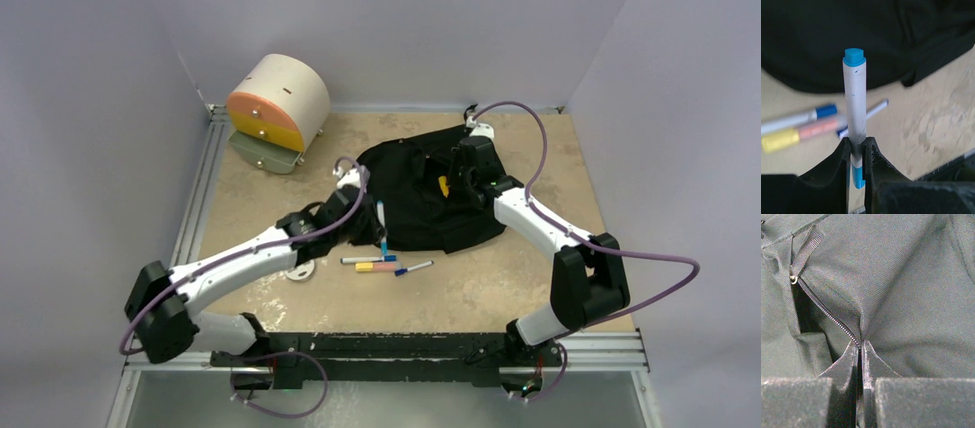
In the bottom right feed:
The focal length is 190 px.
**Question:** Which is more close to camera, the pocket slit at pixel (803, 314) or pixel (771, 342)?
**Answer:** The pocket slit at pixel (803, 314)

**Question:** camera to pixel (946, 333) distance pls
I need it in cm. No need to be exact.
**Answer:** 19 centimetres

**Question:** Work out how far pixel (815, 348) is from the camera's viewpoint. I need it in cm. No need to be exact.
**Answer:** 21 centimetres

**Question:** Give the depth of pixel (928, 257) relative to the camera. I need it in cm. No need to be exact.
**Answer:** 20 centimetres

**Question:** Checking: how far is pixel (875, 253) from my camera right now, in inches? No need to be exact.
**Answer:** 6 inches

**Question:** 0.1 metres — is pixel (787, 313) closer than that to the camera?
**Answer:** No

